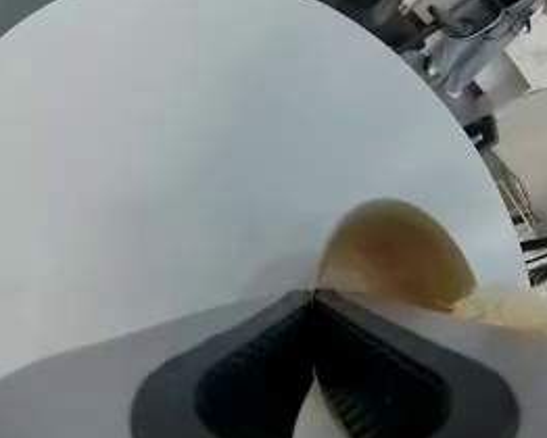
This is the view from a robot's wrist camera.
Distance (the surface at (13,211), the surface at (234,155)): 11 cm
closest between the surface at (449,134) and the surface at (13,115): the surface at (13,115)
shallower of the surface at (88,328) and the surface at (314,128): the surface at (88,328)
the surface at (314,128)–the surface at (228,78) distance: 7 cm
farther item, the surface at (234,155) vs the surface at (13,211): the surface at (234,155)
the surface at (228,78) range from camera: 19 cm
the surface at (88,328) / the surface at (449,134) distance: 37 cm
